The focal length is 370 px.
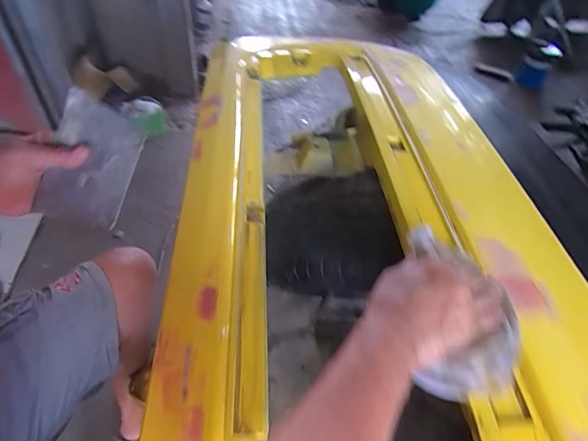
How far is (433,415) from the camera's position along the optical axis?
20.24 inches

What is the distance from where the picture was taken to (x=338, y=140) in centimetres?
65.4

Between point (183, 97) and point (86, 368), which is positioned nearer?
point (86, 368)

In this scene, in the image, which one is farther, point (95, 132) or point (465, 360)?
point (95, 132)

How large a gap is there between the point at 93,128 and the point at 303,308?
0.815m

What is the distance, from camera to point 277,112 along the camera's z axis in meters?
1.986

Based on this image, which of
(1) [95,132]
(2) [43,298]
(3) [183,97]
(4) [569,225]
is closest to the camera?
(1) [95,132]

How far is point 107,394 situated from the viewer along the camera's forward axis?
2.863ft

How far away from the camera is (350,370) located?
0.280 meters

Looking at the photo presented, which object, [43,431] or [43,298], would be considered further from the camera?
[43,298]

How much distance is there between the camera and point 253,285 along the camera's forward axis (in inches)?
15.77

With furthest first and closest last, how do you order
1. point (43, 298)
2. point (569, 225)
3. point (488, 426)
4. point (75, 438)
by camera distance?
1. point (569, 225)
2. point (75, 438)
3. point (43, 298)
4. point (488, 426)

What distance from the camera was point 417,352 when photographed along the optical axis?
0.971ft

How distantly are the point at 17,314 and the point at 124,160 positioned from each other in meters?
0.288

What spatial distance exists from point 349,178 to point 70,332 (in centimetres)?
47.1

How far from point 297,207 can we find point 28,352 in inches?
17.13

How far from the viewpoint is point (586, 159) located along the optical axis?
1.501 meters

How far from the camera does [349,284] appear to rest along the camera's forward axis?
2.003 ft

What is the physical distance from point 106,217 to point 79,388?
267 mm

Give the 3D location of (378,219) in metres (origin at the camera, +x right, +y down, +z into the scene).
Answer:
(0.127, -0.002, 0.560)

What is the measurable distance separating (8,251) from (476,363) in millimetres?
1472

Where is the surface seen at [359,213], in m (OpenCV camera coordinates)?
(0.101, -0.011, 0.579)

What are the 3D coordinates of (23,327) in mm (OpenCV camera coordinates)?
(-359, 143, 494)
